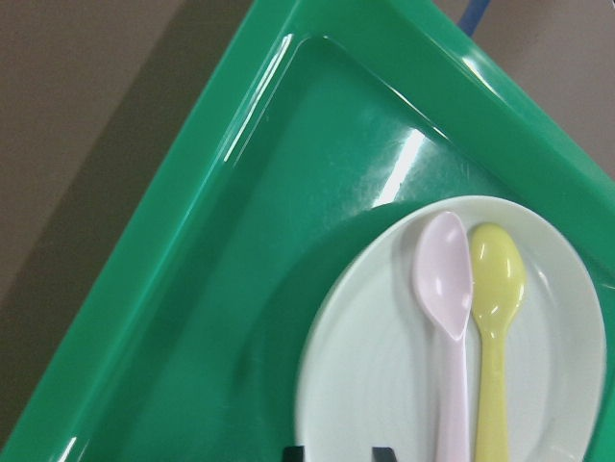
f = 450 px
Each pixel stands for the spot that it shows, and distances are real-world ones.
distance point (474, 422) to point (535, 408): 4.7 cm
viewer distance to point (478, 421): 21.5 cm
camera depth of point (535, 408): 23.8 cm
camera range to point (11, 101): 14.4 cm
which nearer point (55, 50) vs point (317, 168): point (55, 50)
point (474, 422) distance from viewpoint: 21.5 cm
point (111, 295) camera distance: 12.9 cm
